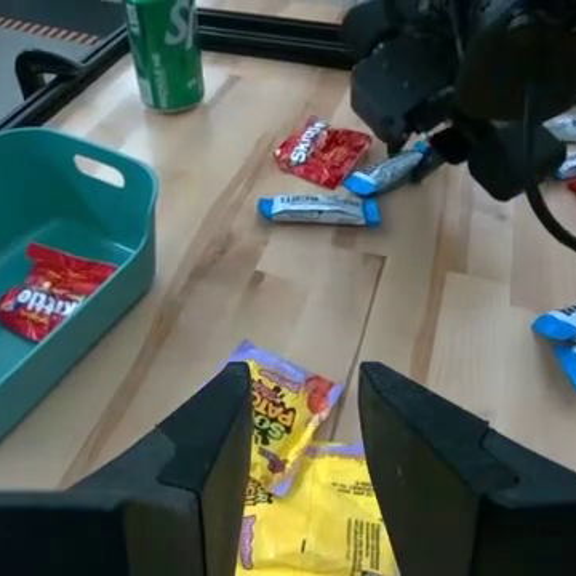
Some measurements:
Would the gripper be moving away from the red packet @ (68, 277) if it traveled left? Return a boolean. False
In this photo, with respect to the crinkly yellow packet @ (295, 397), does the red packet @ (68, 277) appear left or right? left
Would a 80 millimetres advance of the gripper leave its fingertips short of the spot where they're even with the crinkly yellow packet @ (295, 397)? Return a boolean. True
In the image, should the crinkly yellow packet @ (295, 397) move up or down to reach the red packet @ (68, 277)? up
